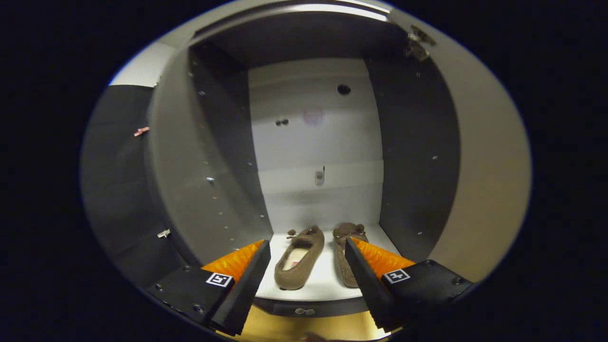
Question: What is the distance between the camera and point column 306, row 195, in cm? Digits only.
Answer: 44.9

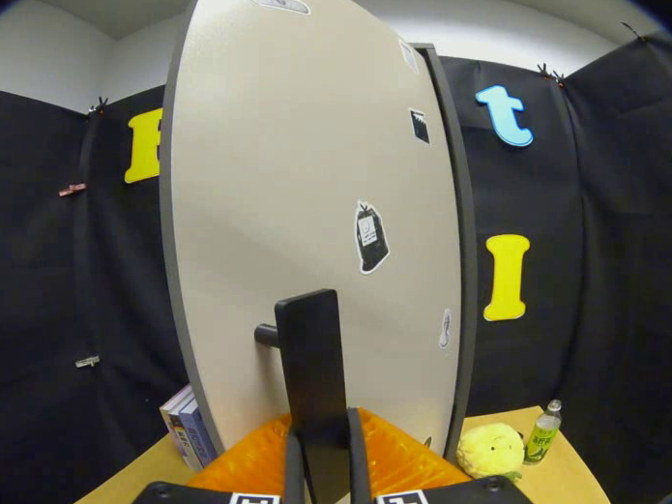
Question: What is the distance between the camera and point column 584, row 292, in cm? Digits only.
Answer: 23.6

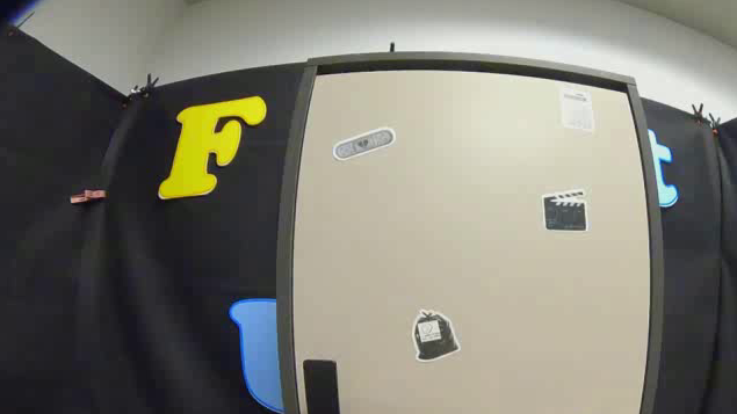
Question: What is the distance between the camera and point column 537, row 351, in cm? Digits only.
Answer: 28.9

